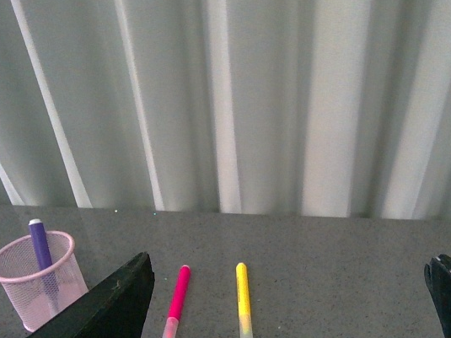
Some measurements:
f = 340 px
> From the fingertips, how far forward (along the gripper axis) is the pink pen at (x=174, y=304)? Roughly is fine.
23 centimeters
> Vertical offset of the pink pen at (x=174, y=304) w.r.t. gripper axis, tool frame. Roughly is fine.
Down by 29 centimeters
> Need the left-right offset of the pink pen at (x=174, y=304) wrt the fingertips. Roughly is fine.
Left by 12 centimeters
